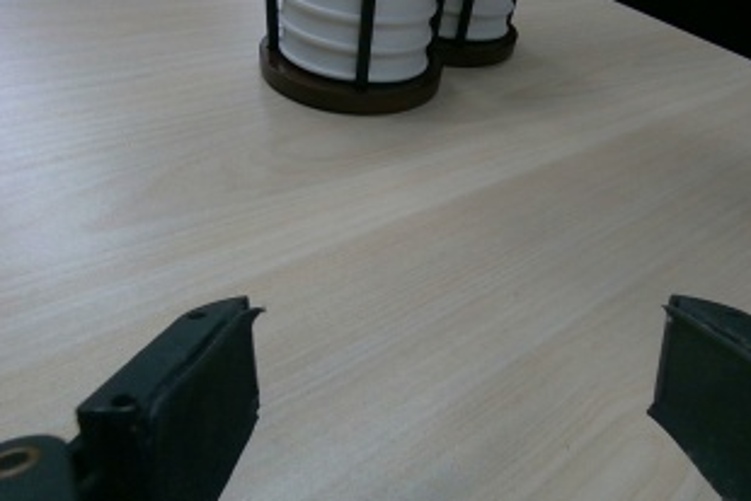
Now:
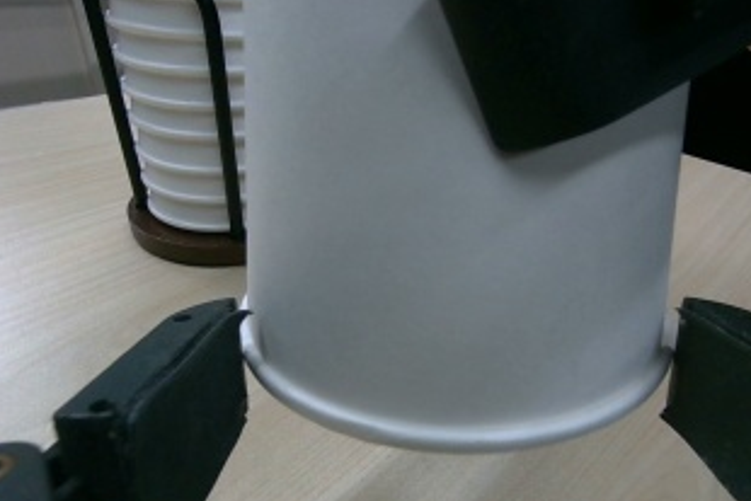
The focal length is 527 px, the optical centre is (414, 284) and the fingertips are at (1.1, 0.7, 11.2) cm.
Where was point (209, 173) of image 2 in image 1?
[346, 19]
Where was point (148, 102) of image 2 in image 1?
out of view
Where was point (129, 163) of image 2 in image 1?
[269, 0]
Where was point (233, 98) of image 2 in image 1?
out of view
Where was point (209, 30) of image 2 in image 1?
out of view
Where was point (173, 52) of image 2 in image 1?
out of view
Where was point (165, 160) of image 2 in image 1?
out of view
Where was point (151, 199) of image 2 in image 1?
[282, 39]
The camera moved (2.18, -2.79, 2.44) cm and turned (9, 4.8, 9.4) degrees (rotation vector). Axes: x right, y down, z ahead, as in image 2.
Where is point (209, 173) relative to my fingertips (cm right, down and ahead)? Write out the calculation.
Match in image 1: (346, 19)
Lens distortion: small
Without the rotation = (346, 19) rotated by (-9, -4.8, -9.4) degrees = (272, 129)
Disparity in x = 272 - 209 = 63 px
Pixels from centre = 272 - 414 = -142 px
Depth = (focal length × move right - pixels from centre × move ahead) / disparity = (527 × 2.18 - (-142) × 2.44) / 63 = (1148.86 - (-346.48)) / 63 = 1495.34 / 63 = 23.7 cm
Right of the camera = (x - centre x) × depth / focal length = (209 - 414) × 23.7 / 527 = -9.2 cm
Down from the camera = (y - centre y) × depth / focal length = (173 - 284) × 23.7 / 527 = -5.0 cm
Offset = (right, down, depth) - fingertips = (-9.2, -5.0, 23.7) - (1.1, 0.7, 11.2) = (-10.3, -5.7, 12.5) cm
Would closing now pinch that exact spot? no
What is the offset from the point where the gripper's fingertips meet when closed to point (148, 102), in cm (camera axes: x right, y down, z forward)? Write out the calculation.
Match in image 1: out of view, so can't triangulate
Estimated depth ≈ 22.7 cm
Right of the camera = (x - centre x) × depth / focal length = (148 - 414) × 22.7 / 527 = -11.5 cm
Down from the camera = (y - centre y) × depth / focal length = (102 - 284) × 22.7 / 527 = -7.8 cm
Offset = (right, down, depth) - fingertips = (-11.5, -7.8, 22.7) - (1.1, 0.7, 11.2) = (-12.6, -8.5, 11.5) cm
Would closing now pinch that exact spot? no
